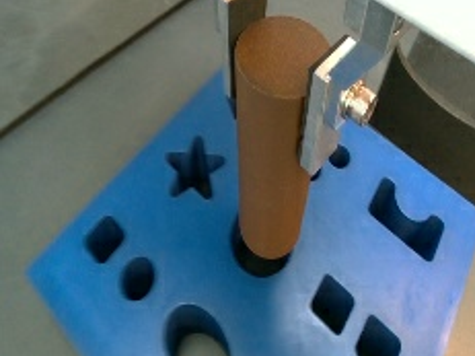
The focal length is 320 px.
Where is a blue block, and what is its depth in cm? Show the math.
Pixel: (350, 338)
Edges: (75, 221), (443, 347)
Span in the image = sqrt((443 - 75)**2 + (347 - 221)**2) = 389 px
Real span ~ 24.7 cm
Distance from the camera = focal length * real span / span in the image = 320 * 24.7 / 389 = 20.3 cm
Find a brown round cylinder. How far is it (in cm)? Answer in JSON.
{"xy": [274, 56], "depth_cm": 13.1}
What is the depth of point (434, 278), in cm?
21.6
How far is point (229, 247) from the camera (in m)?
0.218
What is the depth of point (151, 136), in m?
0.320
